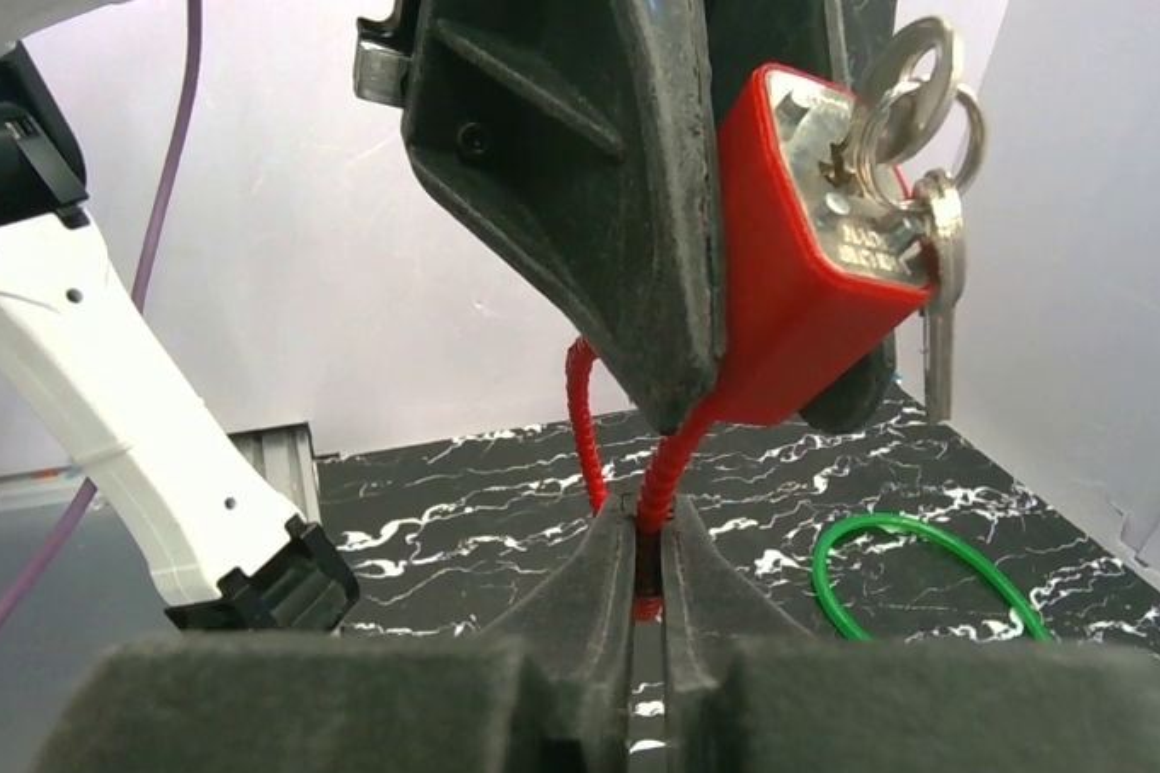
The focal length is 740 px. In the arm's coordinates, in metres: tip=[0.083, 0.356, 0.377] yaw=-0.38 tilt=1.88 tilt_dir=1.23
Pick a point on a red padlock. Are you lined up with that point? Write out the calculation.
Red padlock: at (830, 285)
Spot straight below the gripper: below the picture
Offset right in the picture: about 0.010 m
Offset up in the picture: about -0.048 m, after correcting for the viewing angle (in raw pixels, the point is above the landing spot)
Picture right, in the arm's axes = (cos(yaw), sin(yaw)) = (cos(-0.38), sin(-0.38)) = (0.929, -0.371)
Picture up, in the arm's axes = (-sin(yaw), cos(yaw)) = (0.371, 0.929)
Move = offset right * picture right + offset up * picture up = 0.010 * (0.929, -0.371) + (-0.048) * (0.371, 0.929) = (-0.009, -0.048) m
Goal = tip + move = (0.083, 0.356) + (-0.009, -0.048) = (0.074, 0.308) m
Distance to move = sqrt((-0.009)^2 + (-0.048)^2) = 0.049 m
Lined up (within 0.02 m)? 0.049 >= 0.02, so no
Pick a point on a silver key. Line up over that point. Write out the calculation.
Silver key: at (936, 191)
Spot straight below the gripper: below the picture
Offset right in the picture: about 0.021 m
Offset up in the picture: about -0.041 m, after correcting for the viewing angle (in raw pixels, the point is above the landing spot)
Picture right, in the arm's axes = (cos(yaw), sin(yaw)) = (cos(-0.38), sin(-0.38)) = (0.929, -0.371)
Picture up, in the arm's axes = (-sin(yaw), cos(yaw)) = (0.371, 0.929)
Move = offset right * picture right + offset up * picture up = 0.021 * (0.929, -0.371) + (-0.041) * (0.371, 0.929) = (0.004, -0.046) m
Goal = tip + move = (0.083, 0.356) + (0.004, -0.046) = (0.087, 0.310) m
Distance to move = sqrt(0.004^2 + (-0.046)^2) = 0.046 m
Lined up already (within 0.02 m)? 0.046 >= 0.02, so no
